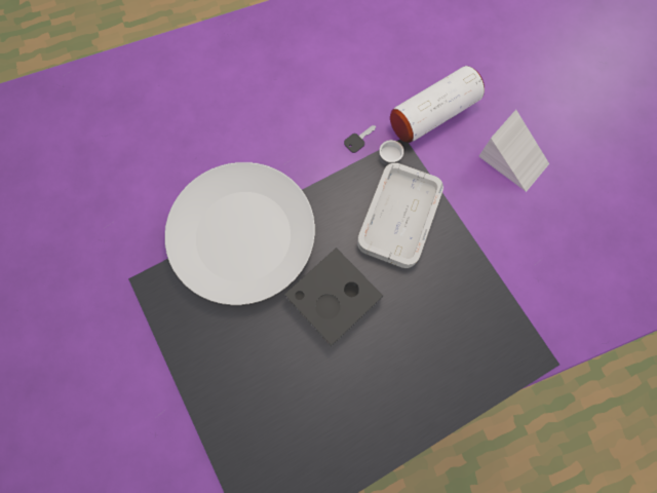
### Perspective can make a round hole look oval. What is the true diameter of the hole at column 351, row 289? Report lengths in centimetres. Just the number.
2.0

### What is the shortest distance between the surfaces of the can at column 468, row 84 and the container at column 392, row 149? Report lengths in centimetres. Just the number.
0.9

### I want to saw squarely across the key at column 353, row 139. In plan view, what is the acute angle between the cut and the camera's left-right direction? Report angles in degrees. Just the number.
49

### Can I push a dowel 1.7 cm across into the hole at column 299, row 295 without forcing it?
Nope

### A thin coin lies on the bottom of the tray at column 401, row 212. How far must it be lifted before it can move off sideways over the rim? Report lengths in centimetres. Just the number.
1.3

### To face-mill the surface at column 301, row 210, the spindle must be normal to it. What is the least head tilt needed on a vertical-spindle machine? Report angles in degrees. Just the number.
37

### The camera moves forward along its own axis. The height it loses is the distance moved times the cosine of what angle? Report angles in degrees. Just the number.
16

